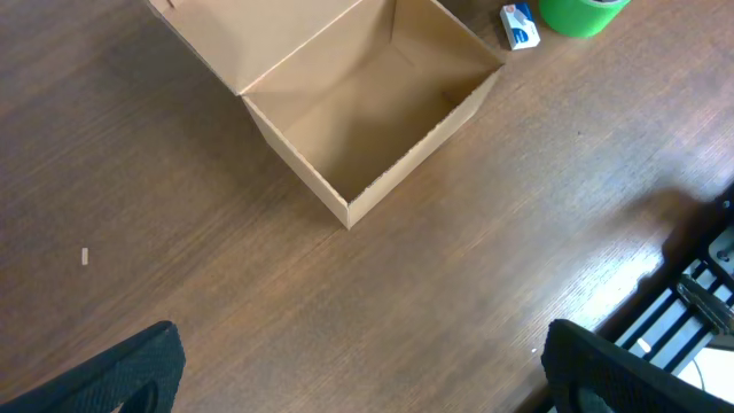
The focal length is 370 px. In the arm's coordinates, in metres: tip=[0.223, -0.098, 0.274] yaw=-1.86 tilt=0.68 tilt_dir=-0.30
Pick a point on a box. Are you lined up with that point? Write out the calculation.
Box: at (523, 36)
Where the gripper would land, going straight down: (362, 304)
Offset right in the image ≈ 0.183 m
Offset up in the image ≈ 0.305 m
Image right, in the arm's axes = (cos(yaw), sin(yaw)) = (cos(-1.86), sin(-1.86)) = (-0.285, -0.958)
Image up, in the arm's axes = (-sin(yaw), cos(yaw)) = (0.958, -0.285)
Move = offset right * image right + offset up * image up = 0.183 * (-0.285, -0.958) + 0.305 * (0.958, -0.285) = (0.240, -0.262) m
Target = tip + move = (0.223, -0.098) + (0.240, -0.262) = (0.463, -0.360) m
Length of the move = sqrt(0.240^2 + (-0.262)^2) = 0.355 m
Lined up (within 0.02 m)? 0.355 >= 0.02, so no
